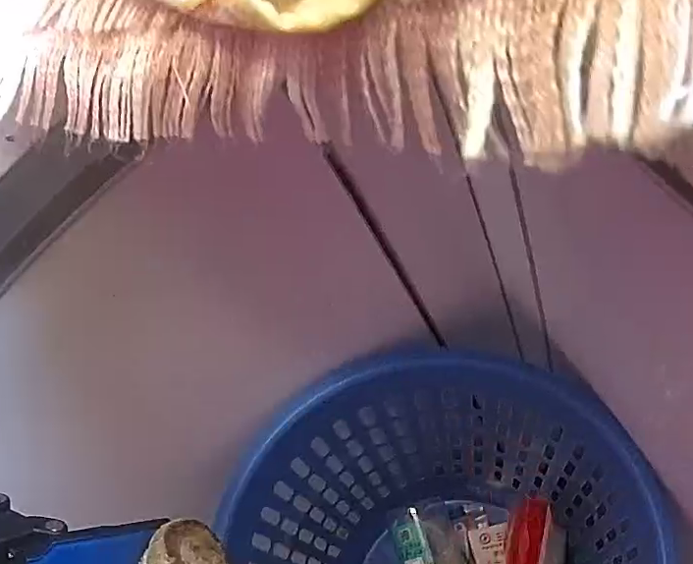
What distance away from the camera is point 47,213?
7.66 inches

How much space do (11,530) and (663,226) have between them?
0.21 m

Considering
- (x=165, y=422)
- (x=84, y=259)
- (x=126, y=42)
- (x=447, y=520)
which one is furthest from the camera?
(x=447, y=520)

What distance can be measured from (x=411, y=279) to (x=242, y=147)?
13.7cm

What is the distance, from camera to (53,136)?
162 millimetres

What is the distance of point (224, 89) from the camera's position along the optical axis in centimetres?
11.7

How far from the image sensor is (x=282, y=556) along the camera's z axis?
0.36 metres

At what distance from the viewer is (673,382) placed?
0.617 feet

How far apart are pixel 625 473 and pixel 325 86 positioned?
0.26 meters

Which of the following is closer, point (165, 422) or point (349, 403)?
point (165, 422)

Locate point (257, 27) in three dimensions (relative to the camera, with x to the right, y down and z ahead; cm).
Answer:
(-1.6, -4.4, 9.6)

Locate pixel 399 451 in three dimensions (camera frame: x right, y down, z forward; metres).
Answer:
(0.037, 0.119, 0.413)

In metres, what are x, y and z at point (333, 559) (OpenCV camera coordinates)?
(-0.013, 0.213, 0.432)

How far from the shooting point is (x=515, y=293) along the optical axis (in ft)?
1.15

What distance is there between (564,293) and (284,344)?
0.14 metres

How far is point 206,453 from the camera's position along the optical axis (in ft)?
1.13

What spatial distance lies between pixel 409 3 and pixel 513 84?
0.073 feet

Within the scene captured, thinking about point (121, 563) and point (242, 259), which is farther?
point (242, 259)

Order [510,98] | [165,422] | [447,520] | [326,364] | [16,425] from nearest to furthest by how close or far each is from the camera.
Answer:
[510,98]
[16,425]
[165,422]
[326,364]
[447,520]

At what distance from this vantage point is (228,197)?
0.23 metres

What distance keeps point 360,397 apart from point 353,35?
28.2 centimetres

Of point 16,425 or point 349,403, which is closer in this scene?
point 16,425

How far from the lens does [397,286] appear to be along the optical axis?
32.4 cm
